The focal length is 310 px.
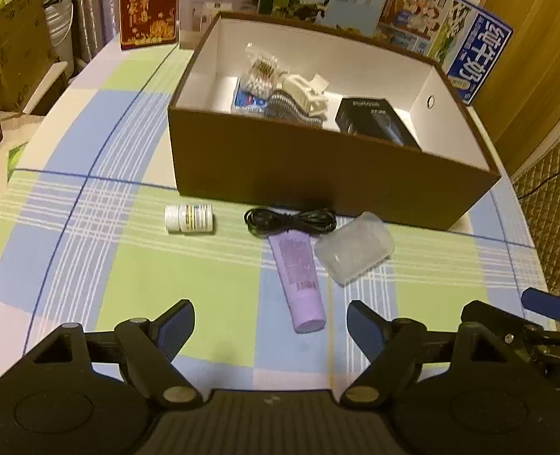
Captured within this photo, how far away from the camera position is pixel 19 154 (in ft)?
1.663

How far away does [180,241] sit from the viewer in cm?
29.9

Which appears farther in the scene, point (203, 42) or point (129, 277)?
point (203, 42)

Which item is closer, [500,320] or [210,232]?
[500,320]

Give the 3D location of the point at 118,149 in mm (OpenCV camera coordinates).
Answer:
(-199, -97, 342)

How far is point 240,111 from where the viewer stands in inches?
14.76

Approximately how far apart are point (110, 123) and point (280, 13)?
1.054 feet

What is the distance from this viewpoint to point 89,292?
250mm

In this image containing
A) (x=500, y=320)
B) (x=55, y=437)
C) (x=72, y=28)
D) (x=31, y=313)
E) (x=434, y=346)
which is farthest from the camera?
(x=72, y=28)

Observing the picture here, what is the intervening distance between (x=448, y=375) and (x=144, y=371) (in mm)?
74

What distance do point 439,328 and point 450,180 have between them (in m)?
0.159

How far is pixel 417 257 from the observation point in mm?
342

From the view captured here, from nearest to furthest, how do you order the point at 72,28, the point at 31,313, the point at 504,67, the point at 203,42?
the point at 31,313, the point at 203,42, the point at 504,67, the point at 72,28

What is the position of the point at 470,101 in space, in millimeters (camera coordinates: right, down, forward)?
(428, -281, 562)

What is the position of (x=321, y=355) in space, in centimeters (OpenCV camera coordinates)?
(3.8, 11.6, 26.4)

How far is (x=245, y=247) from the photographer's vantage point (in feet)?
1.016

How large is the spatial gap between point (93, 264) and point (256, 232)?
0.170 meters

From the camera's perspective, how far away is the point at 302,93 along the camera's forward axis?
1.334 ft

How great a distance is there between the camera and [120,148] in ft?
1.128

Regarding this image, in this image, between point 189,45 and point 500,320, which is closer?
point 500,320

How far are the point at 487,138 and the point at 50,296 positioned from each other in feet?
2.481

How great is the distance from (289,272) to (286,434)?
0.236m

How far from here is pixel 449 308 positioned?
1.026 ft
